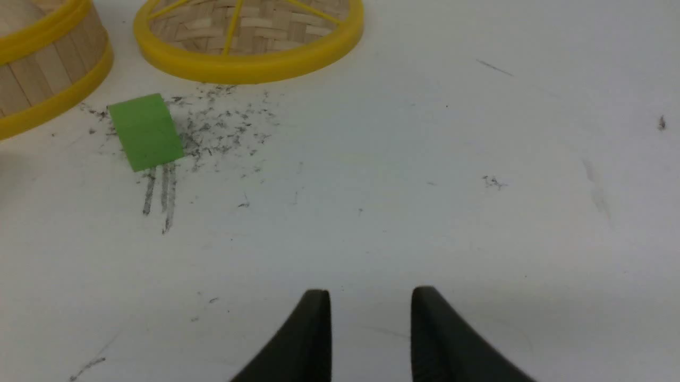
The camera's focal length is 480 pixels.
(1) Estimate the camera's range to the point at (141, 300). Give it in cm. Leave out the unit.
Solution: 26.0
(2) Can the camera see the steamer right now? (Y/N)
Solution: Y.
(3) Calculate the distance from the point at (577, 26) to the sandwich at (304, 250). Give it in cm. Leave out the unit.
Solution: Not found.
